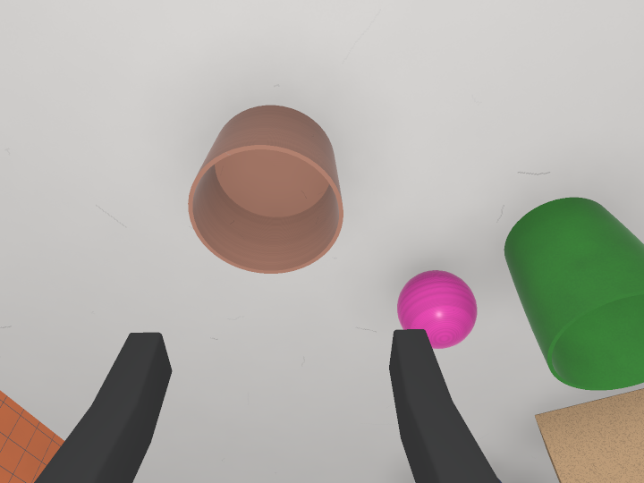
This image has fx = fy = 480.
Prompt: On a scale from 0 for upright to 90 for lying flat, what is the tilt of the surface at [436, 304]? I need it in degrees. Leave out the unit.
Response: 37

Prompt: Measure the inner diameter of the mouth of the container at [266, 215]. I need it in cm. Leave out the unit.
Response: 6.0

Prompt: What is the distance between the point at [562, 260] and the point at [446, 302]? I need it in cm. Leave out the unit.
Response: 5.7

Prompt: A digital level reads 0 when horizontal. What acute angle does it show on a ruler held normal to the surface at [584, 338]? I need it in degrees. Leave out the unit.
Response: 2

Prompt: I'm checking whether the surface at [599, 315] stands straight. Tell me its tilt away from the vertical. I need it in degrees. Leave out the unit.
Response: 3

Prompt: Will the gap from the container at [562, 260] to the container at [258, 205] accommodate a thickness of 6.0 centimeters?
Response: yes

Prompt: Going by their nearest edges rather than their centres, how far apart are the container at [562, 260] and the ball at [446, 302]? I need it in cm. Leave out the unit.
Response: 2.1

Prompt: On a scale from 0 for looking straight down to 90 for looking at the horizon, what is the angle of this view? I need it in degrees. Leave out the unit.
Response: 37

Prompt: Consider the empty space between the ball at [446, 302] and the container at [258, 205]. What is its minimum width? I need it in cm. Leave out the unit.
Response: 6.4

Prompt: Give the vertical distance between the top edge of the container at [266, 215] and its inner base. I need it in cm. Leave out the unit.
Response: 4.0

